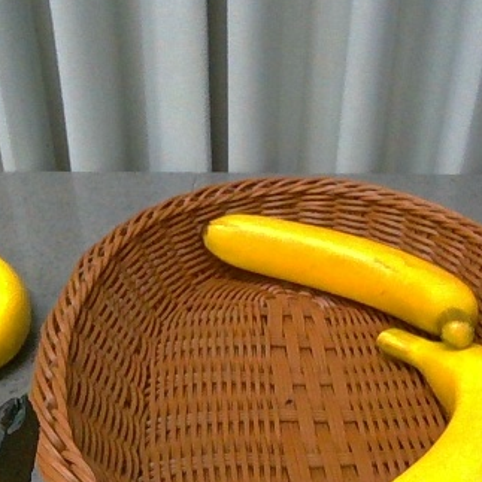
The real-world width of the bent banana at 364,270 is close to 3.9 centimeters.
The actual length of the bent banana at 364,270 is close to 17.6 centimeters.
From where the picture was taken, the wicker basket at 221,405 is about 31.1 centimeters away.
